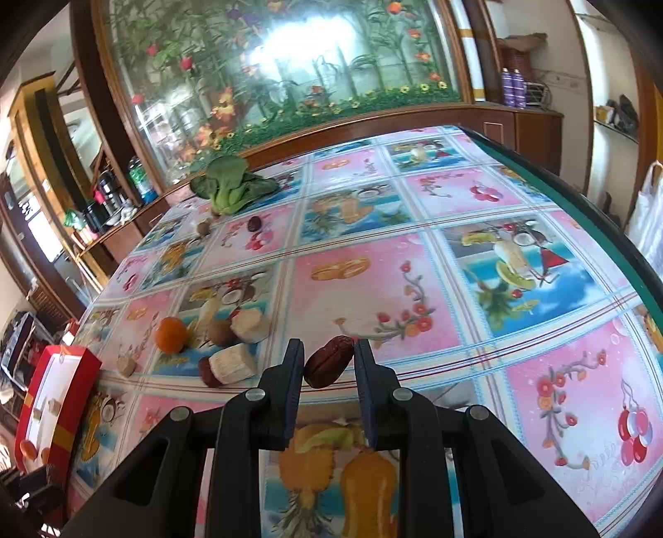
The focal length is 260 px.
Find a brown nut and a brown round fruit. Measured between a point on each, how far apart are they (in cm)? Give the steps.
Brown nut: pixel (327, 363), depth ≈ 11.3 cm
Brown round fruit: pixel (219, 331), depth ≈ 17.9 cm
Offset across the image ≈ 8.2 cm
Depth offset = 17.9 - 11.3 = 6.6 cm
Total distance = √(offset across the image² + depth offset²) = √(8.2² + 6.6²) = 10.5 cm
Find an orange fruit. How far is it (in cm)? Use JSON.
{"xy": [171, 335], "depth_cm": 18.3}
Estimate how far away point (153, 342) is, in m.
0.218
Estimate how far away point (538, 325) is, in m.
0.123
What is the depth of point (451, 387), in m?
0.119
